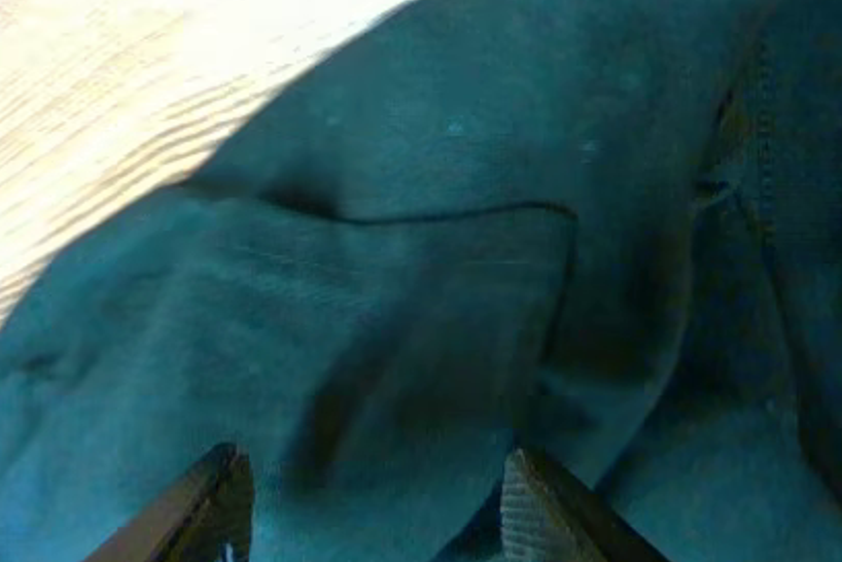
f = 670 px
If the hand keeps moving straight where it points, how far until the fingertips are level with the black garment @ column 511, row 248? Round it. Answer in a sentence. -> Along the gripper's pointing direction, the black garment @ column 511, row 248 lies ahead of the fingertips by 3 inches.
